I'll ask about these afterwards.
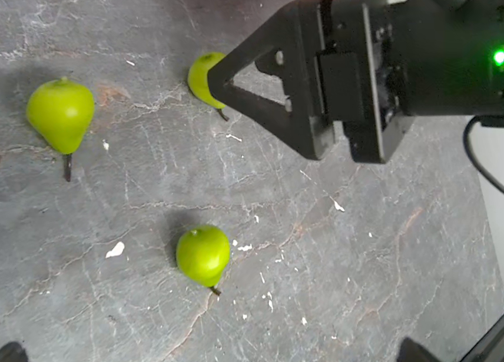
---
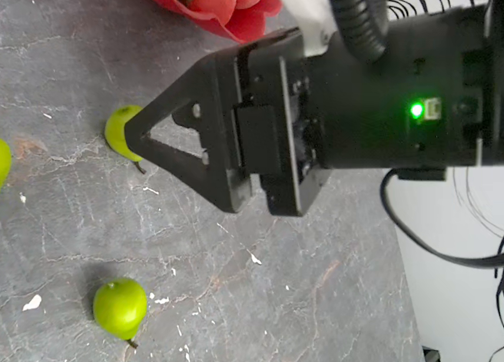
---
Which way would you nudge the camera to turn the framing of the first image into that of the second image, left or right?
right
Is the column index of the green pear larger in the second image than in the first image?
no
